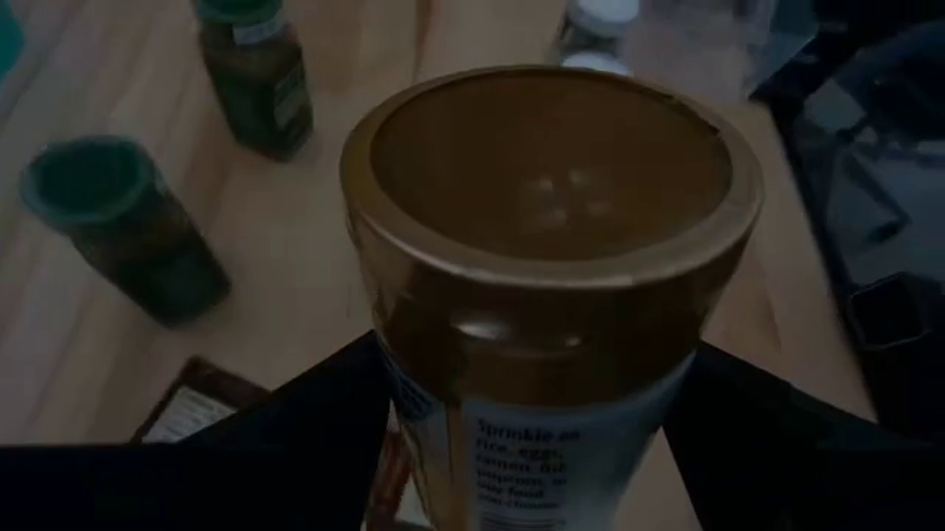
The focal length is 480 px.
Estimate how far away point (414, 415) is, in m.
0.081
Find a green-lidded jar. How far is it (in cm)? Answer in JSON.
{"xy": [93, 191], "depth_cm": 18.8}
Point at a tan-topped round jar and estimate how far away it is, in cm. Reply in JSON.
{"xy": [552, 189], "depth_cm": 9.6}
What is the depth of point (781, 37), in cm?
42.0
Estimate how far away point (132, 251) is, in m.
0.200
